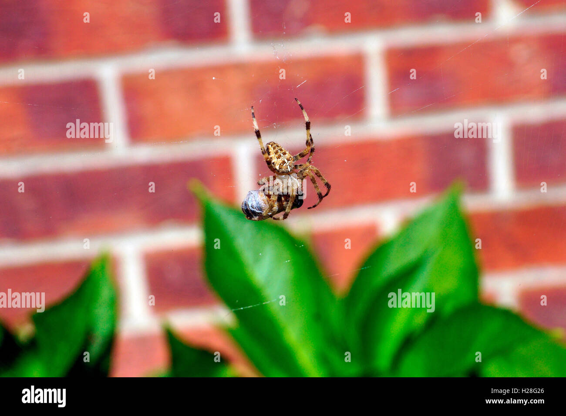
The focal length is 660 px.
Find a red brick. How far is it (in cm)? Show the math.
Pixel: (239, 92)
Edge pixels: (128, 109), (362, 82)
Size in pixels = sqrt((362 - 128)^2 + (109 - 82)^2) = 236 px
Real size ≈ 19.8 cm
Depth = focal length * real size / size in pixels = 660 * 19.8 / 236 = 55.4 cm
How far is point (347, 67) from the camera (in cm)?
55.3
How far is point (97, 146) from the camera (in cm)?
56.0
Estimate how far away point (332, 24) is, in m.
0.549
